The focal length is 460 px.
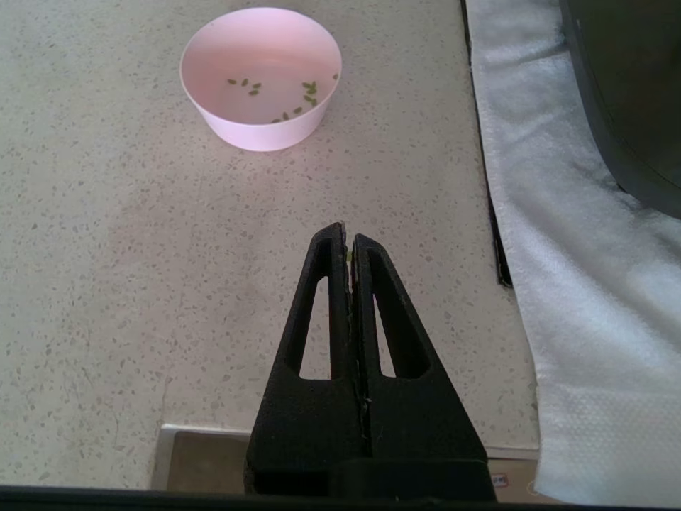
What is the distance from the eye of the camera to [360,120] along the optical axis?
1.267 feet

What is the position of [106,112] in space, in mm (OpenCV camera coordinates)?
(-193, -118, 367)

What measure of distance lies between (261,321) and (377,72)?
245 millimetres

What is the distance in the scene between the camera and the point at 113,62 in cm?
39.1

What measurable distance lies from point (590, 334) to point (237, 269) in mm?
236

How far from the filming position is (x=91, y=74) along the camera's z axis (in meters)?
0.383

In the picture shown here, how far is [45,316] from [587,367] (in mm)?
354

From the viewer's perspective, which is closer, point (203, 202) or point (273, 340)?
point (273, 340)

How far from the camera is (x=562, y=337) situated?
314mm

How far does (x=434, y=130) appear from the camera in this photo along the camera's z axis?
389mm

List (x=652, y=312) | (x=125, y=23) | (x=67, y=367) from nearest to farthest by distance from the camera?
(x=67, y=367)
(x=652, y=312)
(x=125, y=23)

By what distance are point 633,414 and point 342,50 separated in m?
0.355

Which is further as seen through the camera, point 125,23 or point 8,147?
point 125,23

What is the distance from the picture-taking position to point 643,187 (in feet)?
1.002

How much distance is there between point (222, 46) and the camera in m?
0.371

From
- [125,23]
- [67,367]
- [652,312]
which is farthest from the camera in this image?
[125,23]

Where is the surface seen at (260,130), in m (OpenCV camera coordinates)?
(-0.056, -0.088, 0.321)

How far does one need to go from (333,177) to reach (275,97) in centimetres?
9.0

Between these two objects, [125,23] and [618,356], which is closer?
[618,356]

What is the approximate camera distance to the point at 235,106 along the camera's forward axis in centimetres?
37.6

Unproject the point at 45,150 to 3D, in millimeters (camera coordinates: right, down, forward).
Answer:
(-233, -83, 346)

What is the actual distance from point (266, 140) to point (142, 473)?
0.234 meters

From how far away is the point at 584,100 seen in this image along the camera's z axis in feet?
1.069
